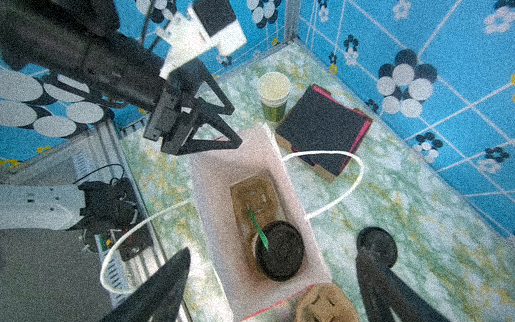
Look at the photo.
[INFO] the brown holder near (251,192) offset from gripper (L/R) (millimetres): left by 46
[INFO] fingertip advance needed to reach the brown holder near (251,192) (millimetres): 321
